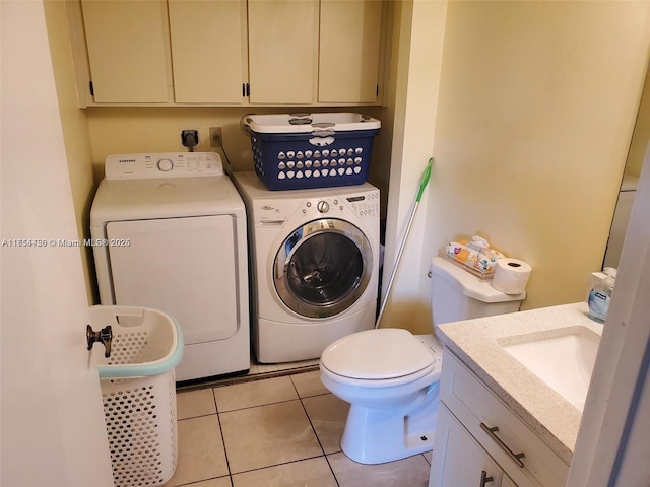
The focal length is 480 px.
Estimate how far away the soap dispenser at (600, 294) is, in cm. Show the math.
Endpoints: (607, 267), (594, 319)
True size ≈ 14.8 cm
Apparent size = √((607 - 594)² + (319 - 267)²) = 54 px
Depth = focal length × true size / apparent size = 480 × 14.8 / 54 = 131.6 cm
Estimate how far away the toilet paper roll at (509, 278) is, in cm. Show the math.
Endpoints: (516, 258), (505, 294)
True size ≈ 13.2 cm
Apparent size = √((516 - 505)² + (294 - 258)²) = 38 px
Depth = focal length × true size / apparent size = 480 × 13.2 / 38 = 166.7 cm
